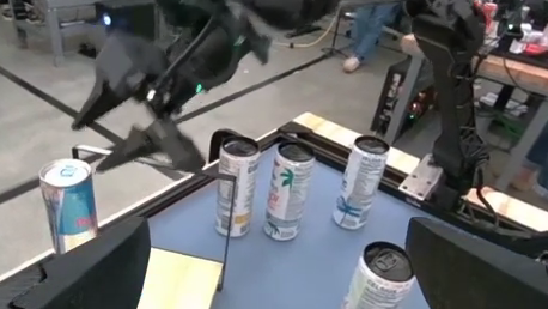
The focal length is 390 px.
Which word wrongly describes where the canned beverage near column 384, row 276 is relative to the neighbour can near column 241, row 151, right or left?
left
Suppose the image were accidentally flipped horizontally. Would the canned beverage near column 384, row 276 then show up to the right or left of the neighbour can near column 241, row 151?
left
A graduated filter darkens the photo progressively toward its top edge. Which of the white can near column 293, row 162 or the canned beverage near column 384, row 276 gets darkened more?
the white can
